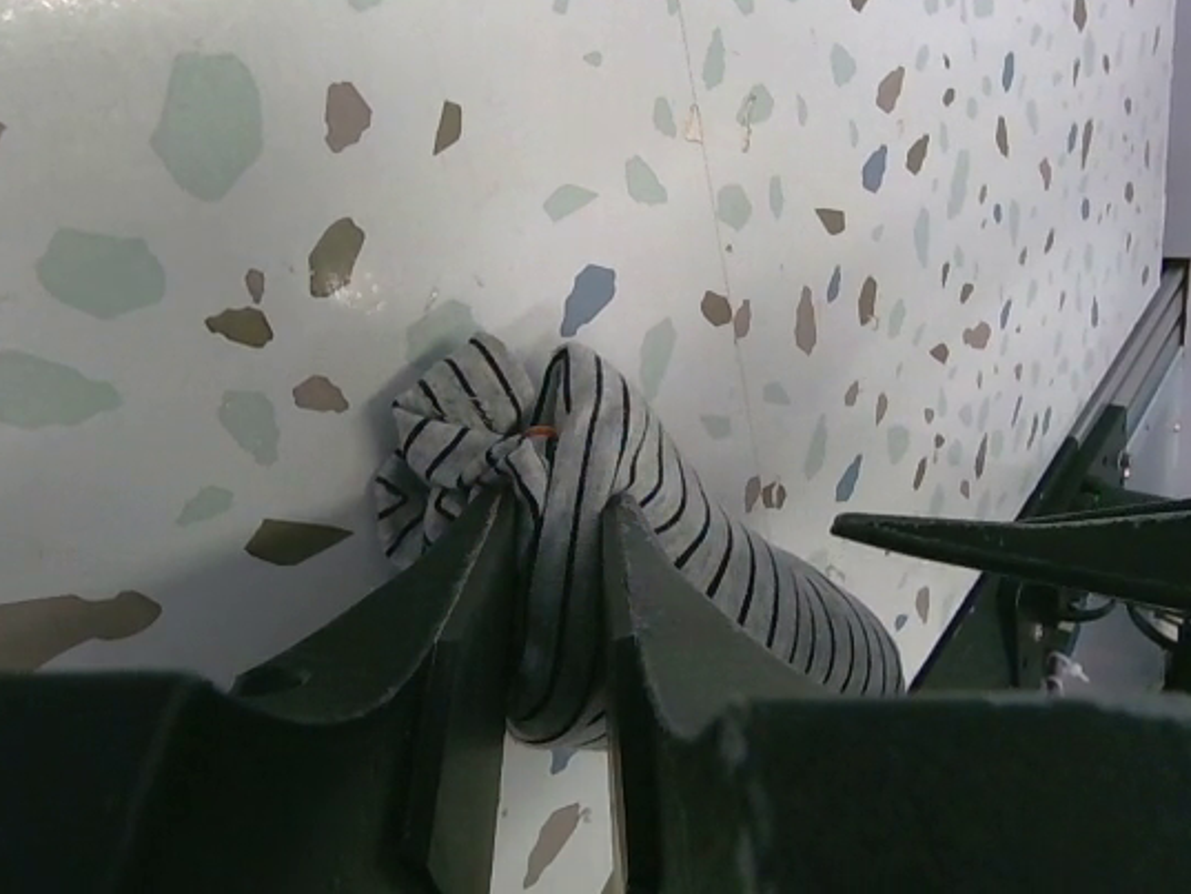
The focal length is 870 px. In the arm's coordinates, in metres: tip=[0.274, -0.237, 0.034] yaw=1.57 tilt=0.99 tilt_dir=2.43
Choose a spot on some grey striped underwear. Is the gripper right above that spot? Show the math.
Grey striped underwear: at (571, 444)
Going straight down, the gripper lands at: (460, 478)
Error right in the picture ≈ 0.002 m
Error up in the picture ≈ 0.011 m
Picture right, in the arm's axes = (cos(yaw), sin(yaw)) = (cos(1.57), sin(1.57)) = (0.001, 1.000)
Picture up, in the arm's axes = (-sin(yaw), cos(yaw)) = (-1.000, 0.001)
Move = error right × picture right + error up × picture up = 0.002 × (0.001, 1.000) + 0.011 × (-1.000, 0.001) = (-0.011, 0.002) m
Target = tip + move = (0.274, -0.237) + (-0.011, 0.002) = (0.263, -0.235) m
Distance to move = √((-0.011)² + 0.002²) = 0.011 m
Lined up (within 0.02 m)? 0.011 < 0.02, so yes
